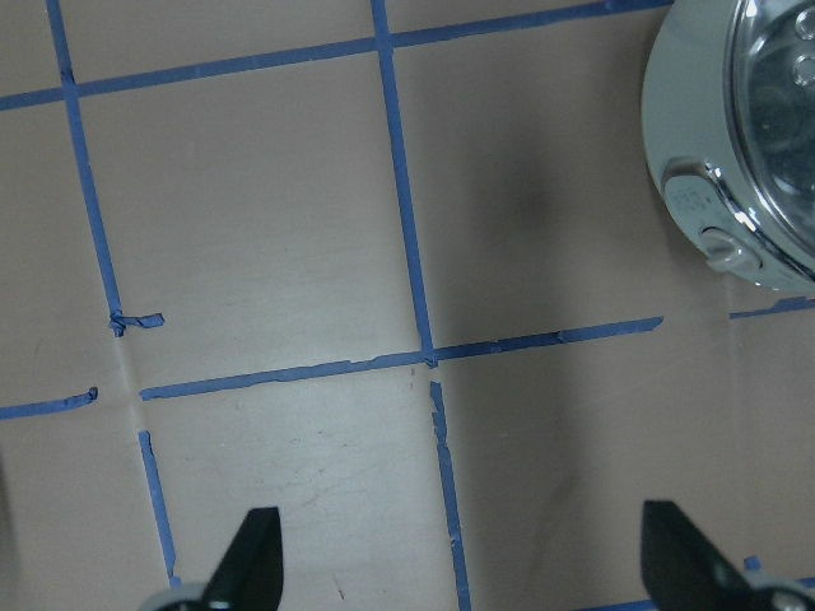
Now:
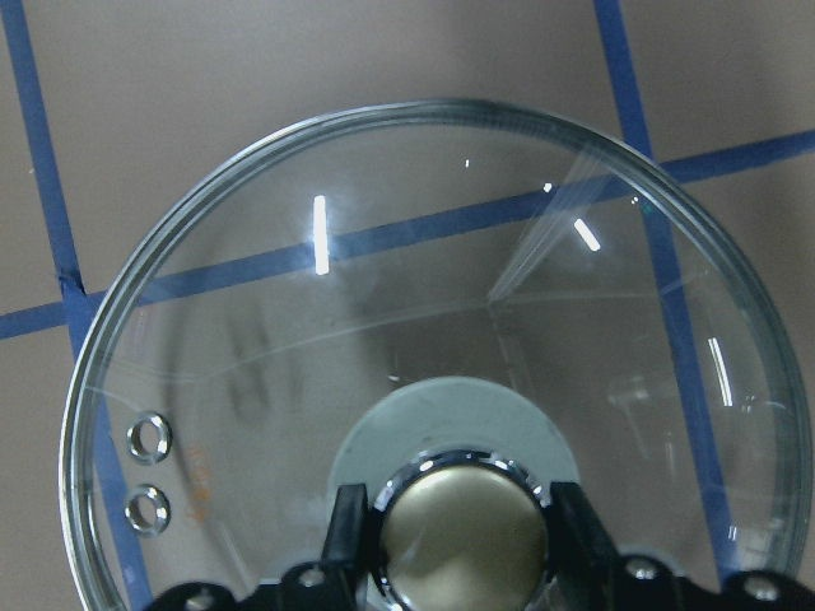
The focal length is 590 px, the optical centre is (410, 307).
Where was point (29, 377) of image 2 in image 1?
[43, 128]
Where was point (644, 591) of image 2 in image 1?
on the gripper
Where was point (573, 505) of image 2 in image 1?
on the gripper
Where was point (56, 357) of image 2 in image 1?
[59, 117]
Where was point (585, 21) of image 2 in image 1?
out of view
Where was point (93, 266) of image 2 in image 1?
[80, 65]
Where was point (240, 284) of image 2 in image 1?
[162, 80]
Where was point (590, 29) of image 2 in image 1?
out of view
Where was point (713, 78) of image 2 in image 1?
out of view
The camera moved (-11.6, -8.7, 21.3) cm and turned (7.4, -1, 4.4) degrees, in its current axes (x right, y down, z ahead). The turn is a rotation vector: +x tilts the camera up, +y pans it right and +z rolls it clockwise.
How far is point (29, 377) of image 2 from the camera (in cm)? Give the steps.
Match in image 1: (43, 128)
Lens distortion: small
Corrected for the turn = (43, 128) rotated by (-7.4, 1, -4.4) degrees = (57, 237)
Parallax in y = 237 - 377 = -140 px
Pixels from centre = 237 - 307 = -70 px
Depth = (focal length · move down - pixels from centre · move ahead) / parallax = (590 · (-8.7) - (-70) · 21.3) / (-140) = (-5133 - (-1491)) / (-140) = -3642 / (-140) = 26.0 cm
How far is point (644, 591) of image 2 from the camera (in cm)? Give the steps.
Match in image 1: it moves with the camera, so can't triangulate
Depth ≈ 10.4 cm
